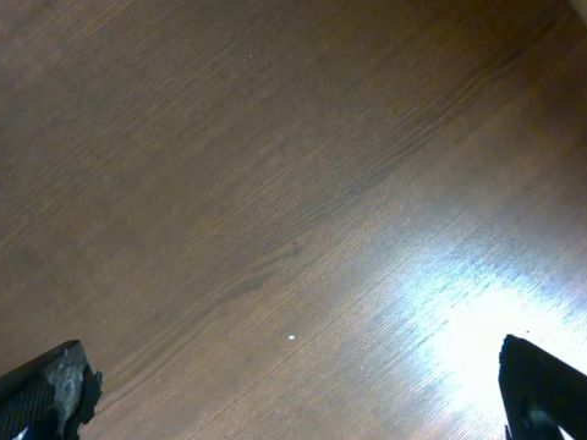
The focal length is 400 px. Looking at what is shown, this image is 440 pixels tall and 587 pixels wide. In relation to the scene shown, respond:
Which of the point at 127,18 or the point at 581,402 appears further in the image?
the point at 127,18

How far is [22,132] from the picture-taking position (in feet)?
1.13

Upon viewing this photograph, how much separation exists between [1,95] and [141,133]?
126mm

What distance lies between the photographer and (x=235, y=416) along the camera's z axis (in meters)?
0.38

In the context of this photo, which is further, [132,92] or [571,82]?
[571,82]

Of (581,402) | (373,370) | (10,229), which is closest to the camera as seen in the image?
(581,402)

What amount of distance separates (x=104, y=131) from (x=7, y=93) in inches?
3.55

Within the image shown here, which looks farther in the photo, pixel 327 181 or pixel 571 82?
pixel 571 82

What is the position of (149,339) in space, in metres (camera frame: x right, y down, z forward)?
(-0.134, 0.111, 0.365)

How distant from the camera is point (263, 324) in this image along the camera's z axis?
0.38 meters

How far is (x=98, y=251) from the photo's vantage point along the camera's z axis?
0.36 metres

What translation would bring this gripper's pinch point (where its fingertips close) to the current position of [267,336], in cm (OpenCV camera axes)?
(-2.2, 7.7, 28.5)

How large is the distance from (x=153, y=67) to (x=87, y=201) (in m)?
0.14

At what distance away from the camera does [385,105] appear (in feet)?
1.28

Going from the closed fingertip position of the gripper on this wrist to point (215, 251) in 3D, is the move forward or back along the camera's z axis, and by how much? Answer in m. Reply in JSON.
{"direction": "forward", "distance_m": 0.276}

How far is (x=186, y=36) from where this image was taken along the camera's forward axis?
362 millimetres

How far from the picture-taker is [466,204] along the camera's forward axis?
0.40 metres

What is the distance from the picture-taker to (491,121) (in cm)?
40.5

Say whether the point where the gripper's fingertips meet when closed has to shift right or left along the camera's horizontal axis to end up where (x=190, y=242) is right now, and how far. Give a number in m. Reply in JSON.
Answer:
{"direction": "left", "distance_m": 0.093}

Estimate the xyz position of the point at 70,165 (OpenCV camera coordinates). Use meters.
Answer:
(-0.203, -0.049, 0.351)

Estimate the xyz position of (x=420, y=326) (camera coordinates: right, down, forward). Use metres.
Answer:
(0.126, 0.107, 0.401)

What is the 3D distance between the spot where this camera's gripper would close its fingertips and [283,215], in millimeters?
287

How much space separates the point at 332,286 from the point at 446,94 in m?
0.22

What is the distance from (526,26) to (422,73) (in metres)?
0.12

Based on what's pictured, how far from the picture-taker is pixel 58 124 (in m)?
0.35

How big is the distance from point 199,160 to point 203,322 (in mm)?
152

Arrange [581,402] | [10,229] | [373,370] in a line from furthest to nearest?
[373,370], [10,229], [581,402]
